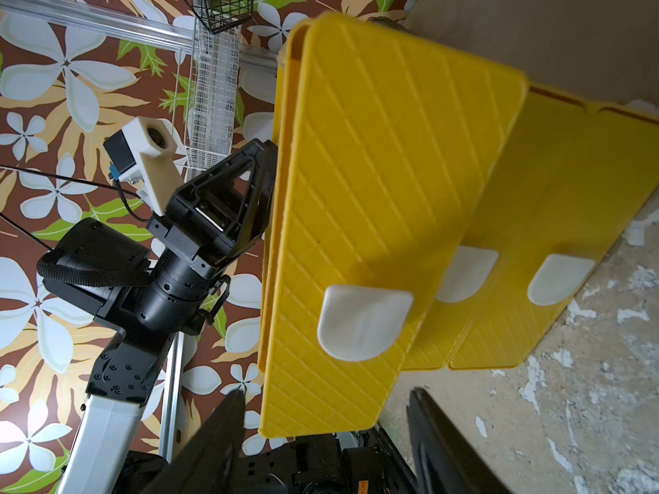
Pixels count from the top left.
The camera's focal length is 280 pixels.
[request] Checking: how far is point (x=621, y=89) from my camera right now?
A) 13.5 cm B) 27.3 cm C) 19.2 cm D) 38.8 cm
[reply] C) 19.2 cm
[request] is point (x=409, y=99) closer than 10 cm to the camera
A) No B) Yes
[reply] B) Yes
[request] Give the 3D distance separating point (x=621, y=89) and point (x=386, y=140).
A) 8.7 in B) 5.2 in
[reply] A) 8.7 in
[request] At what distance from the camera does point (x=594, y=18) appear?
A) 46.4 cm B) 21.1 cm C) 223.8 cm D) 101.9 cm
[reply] B) 21.1 cm
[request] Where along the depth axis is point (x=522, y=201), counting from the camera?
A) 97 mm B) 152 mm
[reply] B) 152 mm
